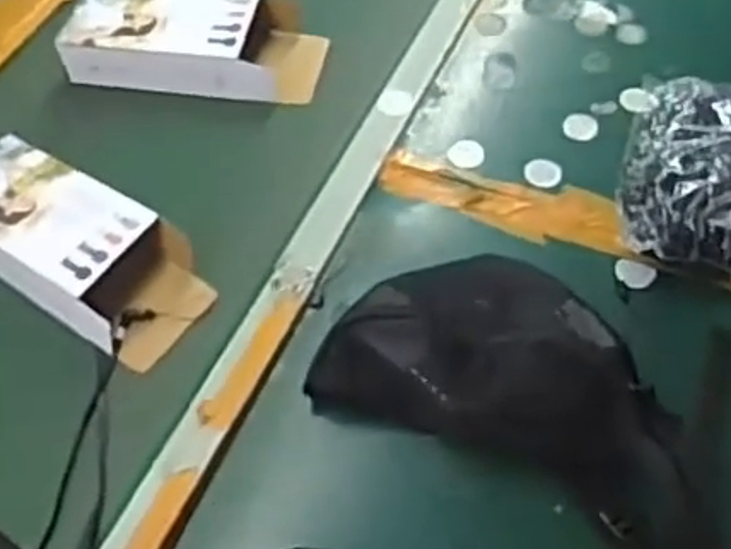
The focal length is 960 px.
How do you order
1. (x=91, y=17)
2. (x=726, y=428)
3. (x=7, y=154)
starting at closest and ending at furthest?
1. (x=726, y=428)
2. (x=7, y=154)
3. (x=91, y=17)

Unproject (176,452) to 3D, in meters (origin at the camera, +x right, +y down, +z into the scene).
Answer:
(-0.144, 0.136, 0.763)

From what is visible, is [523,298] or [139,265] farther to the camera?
[139,265]

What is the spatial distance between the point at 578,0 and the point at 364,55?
24.1 centimetres

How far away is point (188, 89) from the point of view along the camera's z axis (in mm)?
967

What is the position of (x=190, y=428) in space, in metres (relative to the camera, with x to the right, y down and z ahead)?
(-0.135, 0.119, 0.769)

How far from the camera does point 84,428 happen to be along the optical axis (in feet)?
2.588

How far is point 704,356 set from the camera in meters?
0.755

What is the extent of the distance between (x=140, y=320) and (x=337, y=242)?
179 millimetres

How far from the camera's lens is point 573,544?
69.4cm

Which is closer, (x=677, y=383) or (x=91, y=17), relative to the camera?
(x=677, y=383)

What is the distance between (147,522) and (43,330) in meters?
0.205

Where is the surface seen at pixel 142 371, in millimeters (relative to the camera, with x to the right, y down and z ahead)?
(-182, 79, 816)

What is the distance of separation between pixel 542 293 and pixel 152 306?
0.333 meters

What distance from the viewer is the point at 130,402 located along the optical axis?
31.68 inches

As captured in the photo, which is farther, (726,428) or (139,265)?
(139,265)

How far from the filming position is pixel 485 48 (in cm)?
97.5

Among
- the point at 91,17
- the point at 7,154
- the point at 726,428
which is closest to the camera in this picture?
the point at 726,428

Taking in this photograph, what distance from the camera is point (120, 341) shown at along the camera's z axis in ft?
2.707

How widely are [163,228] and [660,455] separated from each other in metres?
0.461

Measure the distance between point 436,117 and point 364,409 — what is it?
315mm

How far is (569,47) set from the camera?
96.7 centimetres

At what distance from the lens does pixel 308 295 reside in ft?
2.727
